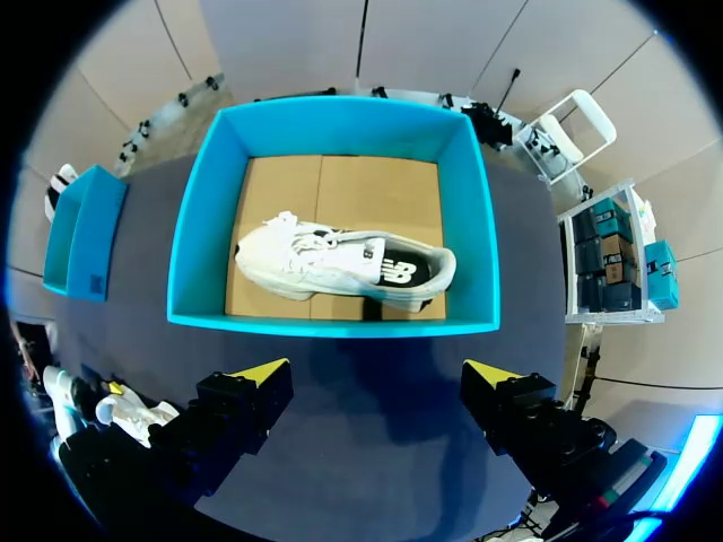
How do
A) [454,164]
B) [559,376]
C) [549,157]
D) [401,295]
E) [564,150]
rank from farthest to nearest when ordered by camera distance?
1. [549,157]
2. [564,150]
3. [559,376]
4. [454,164]
5. [401,295]

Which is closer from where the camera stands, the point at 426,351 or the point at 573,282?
the point at 426,351

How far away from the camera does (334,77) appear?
3.526 ft

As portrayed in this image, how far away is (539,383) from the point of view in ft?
0.243

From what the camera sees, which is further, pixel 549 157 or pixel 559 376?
pixel 549 157

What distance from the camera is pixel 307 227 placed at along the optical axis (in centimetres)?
27.2

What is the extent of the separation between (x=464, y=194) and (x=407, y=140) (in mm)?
136

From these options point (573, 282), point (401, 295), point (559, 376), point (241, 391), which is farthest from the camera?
point (573, 282)

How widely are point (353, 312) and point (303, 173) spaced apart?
248mm

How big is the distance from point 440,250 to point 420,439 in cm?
31.8

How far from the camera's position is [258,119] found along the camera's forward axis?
0.867 ft

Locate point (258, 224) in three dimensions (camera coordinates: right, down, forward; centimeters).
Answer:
(-19.5, -8.7, 34.7)

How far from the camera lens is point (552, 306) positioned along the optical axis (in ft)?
1.330

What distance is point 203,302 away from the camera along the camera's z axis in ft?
0.854

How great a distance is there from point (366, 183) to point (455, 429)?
18.02 inches

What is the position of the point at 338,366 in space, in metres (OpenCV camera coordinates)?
(-0.059, 0.134, 0.339)

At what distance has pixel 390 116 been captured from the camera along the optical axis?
0.287 meters

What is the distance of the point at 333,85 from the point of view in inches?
45.26

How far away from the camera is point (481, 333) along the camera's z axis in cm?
37.4

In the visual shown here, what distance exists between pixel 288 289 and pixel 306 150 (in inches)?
9.73

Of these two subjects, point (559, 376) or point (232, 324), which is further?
point (559, 376)

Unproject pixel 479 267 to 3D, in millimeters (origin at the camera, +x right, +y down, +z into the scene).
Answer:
(124, -13, 272)

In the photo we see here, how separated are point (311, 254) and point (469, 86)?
5.752 ft
